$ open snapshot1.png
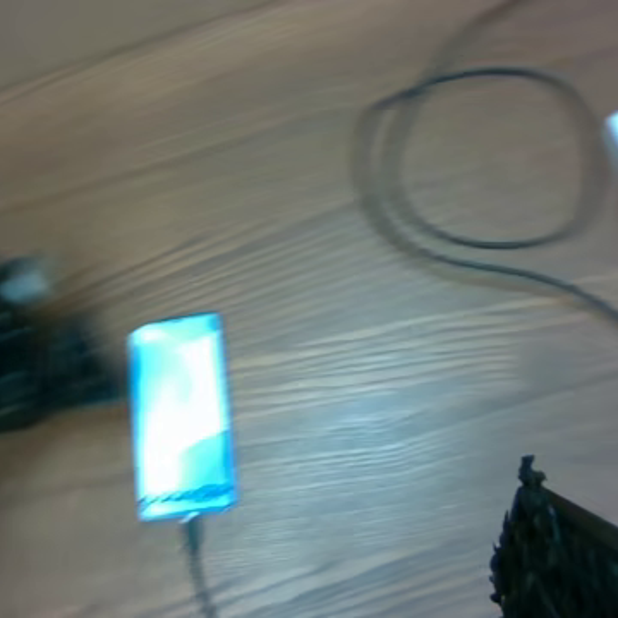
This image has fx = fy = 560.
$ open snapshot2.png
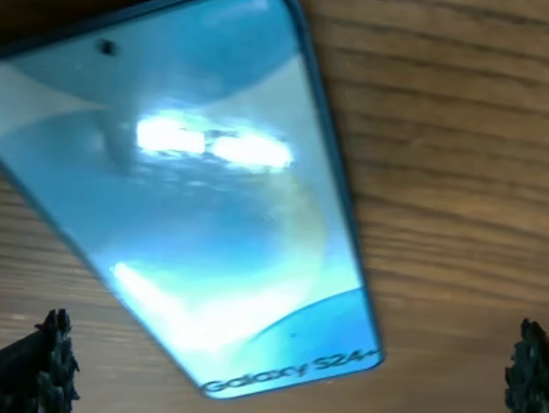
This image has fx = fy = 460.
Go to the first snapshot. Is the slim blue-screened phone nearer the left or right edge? left
